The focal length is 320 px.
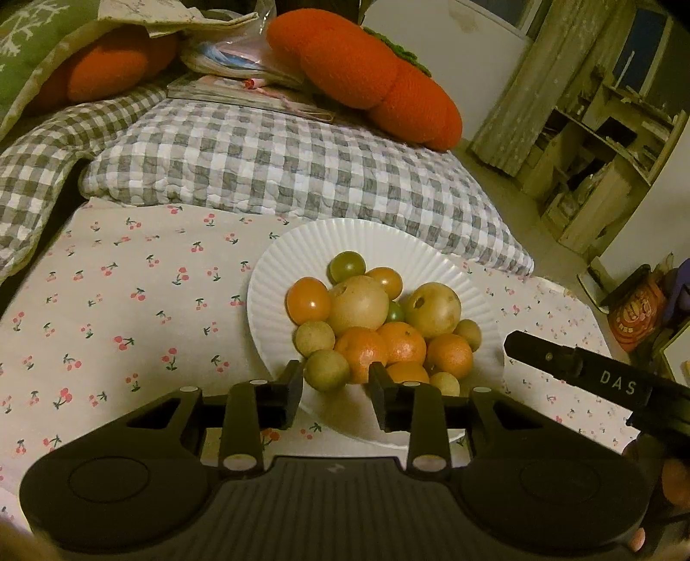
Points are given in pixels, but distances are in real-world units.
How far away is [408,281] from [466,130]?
7.497ft

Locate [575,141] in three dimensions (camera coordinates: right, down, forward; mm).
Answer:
(1675, -1075, 1579)

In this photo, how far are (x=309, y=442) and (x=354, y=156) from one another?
301 millimetres

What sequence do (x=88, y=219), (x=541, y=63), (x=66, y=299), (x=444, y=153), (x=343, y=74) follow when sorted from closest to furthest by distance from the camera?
1. (x=66, y=299)
2. (x=88, y=219)
3. (x=343, y=74)
4. (x=444, y=153)
5. (x=541, y=63)

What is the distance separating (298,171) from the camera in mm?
319

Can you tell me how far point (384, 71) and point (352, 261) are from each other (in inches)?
11.08

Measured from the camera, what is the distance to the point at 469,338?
24.2 cm

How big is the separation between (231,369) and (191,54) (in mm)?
510

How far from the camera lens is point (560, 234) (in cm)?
155.1

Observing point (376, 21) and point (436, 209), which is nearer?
point (436, 209)

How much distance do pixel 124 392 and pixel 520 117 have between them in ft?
7.749

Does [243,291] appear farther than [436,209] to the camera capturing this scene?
No

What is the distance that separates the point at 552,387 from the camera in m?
0.302

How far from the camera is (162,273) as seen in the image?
24.6cm

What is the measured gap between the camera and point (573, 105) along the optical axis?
1.617m

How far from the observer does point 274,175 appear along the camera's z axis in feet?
1.021

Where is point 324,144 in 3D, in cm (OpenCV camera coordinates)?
(-1.3, -17.6, 34.6)

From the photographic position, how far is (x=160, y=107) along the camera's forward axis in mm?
324

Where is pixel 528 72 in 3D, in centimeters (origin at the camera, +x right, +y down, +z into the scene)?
(124.6, -143.6, 141.4)

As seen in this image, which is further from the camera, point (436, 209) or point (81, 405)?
point (436, 209)

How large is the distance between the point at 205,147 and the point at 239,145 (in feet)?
0.117

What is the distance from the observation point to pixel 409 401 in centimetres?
10.2

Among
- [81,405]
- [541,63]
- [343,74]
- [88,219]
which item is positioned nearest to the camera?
[81,405]
